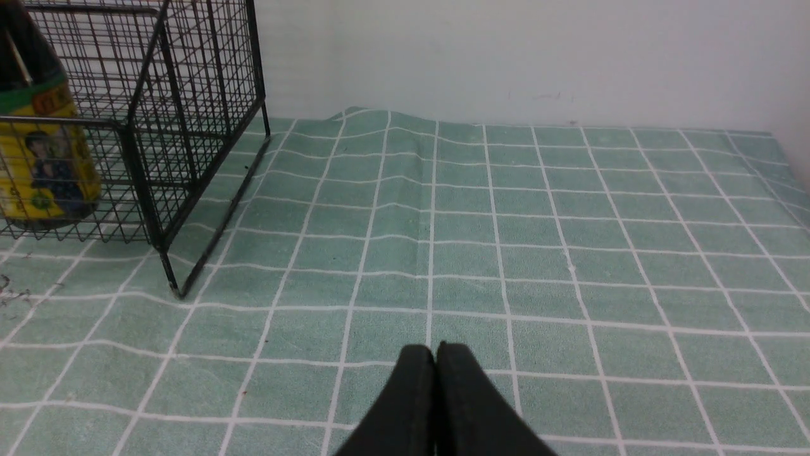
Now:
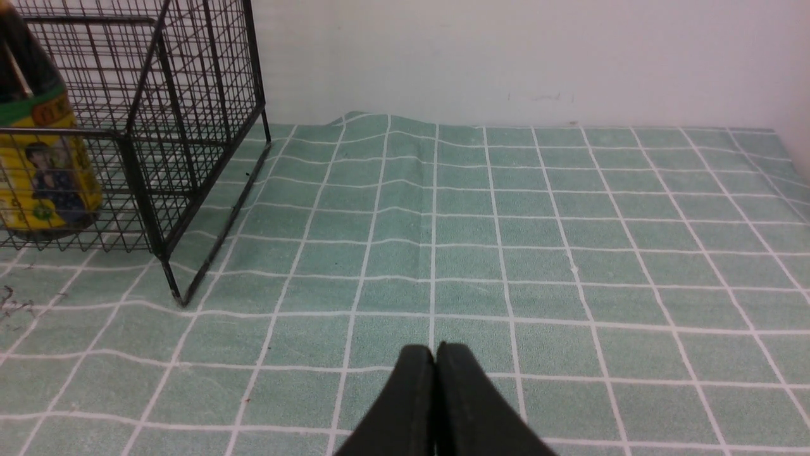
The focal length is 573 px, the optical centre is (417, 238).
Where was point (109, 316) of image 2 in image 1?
[106, 307]
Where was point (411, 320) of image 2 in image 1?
[408, 316]
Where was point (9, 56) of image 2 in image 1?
[10, 44]
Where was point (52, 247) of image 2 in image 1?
[50, 237]
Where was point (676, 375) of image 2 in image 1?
[671, 375]
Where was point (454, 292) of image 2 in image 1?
[451, 289]
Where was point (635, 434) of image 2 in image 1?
[629, 433]
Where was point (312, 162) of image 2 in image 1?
[312, 157]
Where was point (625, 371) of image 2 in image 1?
[621, 370]
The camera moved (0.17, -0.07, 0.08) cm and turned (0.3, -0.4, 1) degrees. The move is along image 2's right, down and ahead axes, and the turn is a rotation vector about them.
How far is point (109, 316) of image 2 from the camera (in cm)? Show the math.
Match in image 1: (106, 307)
Lens distortion: small
Corrected for the turn = (106, 307) rotated by (-0.3, 0.4, -1) degrees = (112, 315)
Parallax in x = 112 − 109 = 3 px, too small to triangulate
Estimated depth ≈ 34.6 cm
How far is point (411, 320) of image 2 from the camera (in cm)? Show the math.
Match in image 1: (408, 316)
Lens distortion: small
Corrected for the turn = (408, 316) rotated by (-0.3, 0.4, -1) degrees = (413, 319)
Parallax in x = 413 − 411 = 2 px, too small to triangulate
Estimated depth ≈ 34.2 cm
